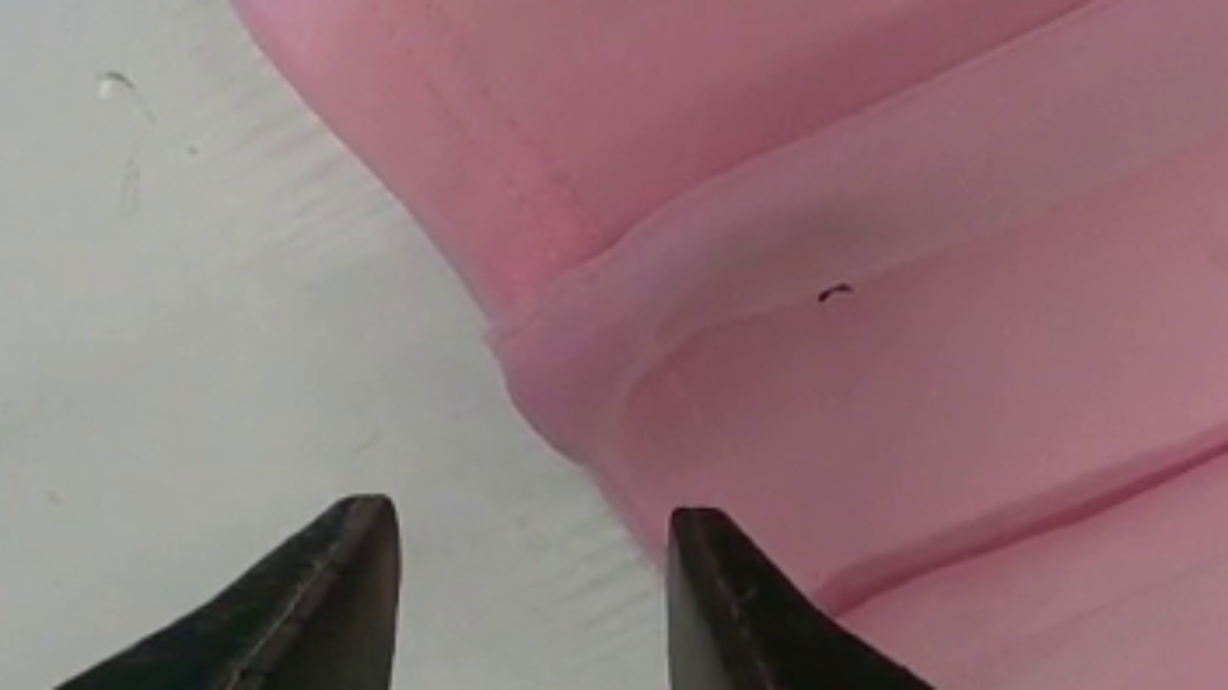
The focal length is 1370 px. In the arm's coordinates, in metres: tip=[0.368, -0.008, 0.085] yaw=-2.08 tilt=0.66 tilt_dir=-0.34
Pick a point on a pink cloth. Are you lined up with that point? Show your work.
Pink cloth: pixel (1019, 29)
Spot straight below the gripper: (600, 388)
Error right in the picture: about 0.059 m
Error up in the picture: about 0.055 m
Picture right, in the arm's axes = (cos(yaw), sin(yaw)) = (cos(-2.08), sin(-2.08)) = (-0.487, -0.873)
Picture up, in the arm's axes = (-sin(yaw), cos(yaw)) = (0.873, -0.487)
Move = error right * picture right + error up * picture up = 0.059 * (-0.487, -0.873) + 0.055 * (0.873, -0.487) = (0.019, -0.078) m
Target = tip + move = (0.368, -0.008) + (0.019, -0.078) = (0.387, -0.086) m
Distance to move = sqrt(0.019^2 + (-0.078)^2) = 0.080 m
Lined up (within 0.02 m)? 0.080 >= 0.02, so no
